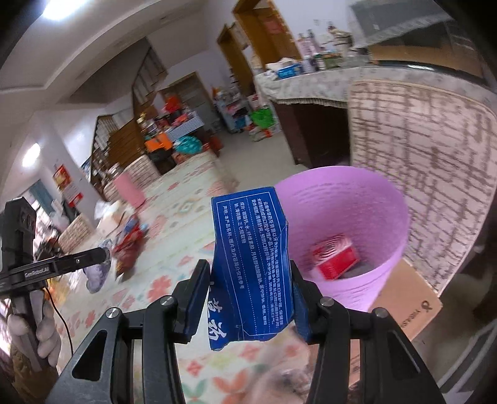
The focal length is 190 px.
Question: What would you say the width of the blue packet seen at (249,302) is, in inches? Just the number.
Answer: 1.7

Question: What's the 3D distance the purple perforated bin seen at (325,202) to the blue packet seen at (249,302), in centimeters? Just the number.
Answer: 27.4

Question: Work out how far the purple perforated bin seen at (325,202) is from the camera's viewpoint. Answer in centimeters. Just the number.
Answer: 32.2

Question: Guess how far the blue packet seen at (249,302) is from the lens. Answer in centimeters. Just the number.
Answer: 9.8

